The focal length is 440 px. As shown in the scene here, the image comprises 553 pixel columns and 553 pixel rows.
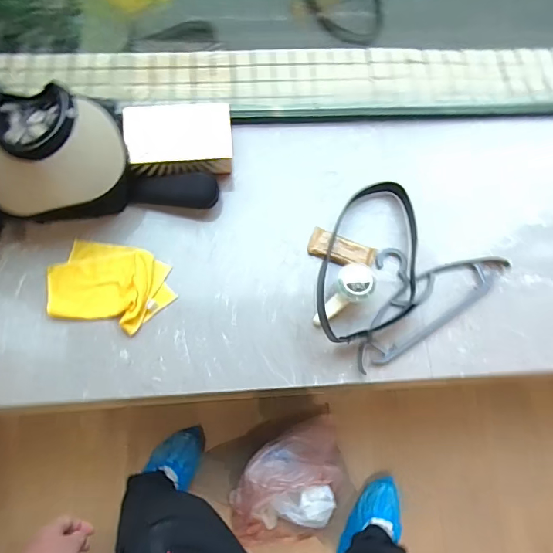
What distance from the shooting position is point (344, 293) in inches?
33.92

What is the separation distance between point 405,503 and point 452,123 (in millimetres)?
964

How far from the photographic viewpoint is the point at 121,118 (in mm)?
923

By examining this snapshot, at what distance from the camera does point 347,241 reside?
0.935 metres

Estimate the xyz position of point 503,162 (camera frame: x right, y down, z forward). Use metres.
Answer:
(0.531, -0.267, 1.024)

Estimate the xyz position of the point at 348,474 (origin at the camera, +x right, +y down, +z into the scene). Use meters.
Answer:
(0.189, 0.518, 1.145)

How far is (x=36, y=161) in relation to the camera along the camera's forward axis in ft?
2.551

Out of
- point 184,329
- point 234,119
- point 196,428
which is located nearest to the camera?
point 184,329

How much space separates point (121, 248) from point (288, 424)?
24.37 inches

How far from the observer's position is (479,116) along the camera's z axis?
105.4 centimetres

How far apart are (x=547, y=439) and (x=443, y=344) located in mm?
583

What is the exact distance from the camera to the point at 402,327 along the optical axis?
0.908 m

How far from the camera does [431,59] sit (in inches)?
43.88

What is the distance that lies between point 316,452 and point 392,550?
0.849 ft

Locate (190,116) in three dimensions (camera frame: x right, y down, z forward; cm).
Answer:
(-18.6, -34.7, 94.7)

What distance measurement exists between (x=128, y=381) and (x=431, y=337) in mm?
611

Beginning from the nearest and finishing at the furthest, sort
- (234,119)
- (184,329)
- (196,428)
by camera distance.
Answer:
(184,329), (234,119), (196,428)

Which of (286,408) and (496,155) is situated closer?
(496,155)

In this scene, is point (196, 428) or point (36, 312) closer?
point (36, 312)

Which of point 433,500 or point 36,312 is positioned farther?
point 433,500

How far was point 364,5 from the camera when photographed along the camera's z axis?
1125 mm

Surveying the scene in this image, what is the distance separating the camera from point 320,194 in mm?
965

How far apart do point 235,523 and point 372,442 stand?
402 millimetres
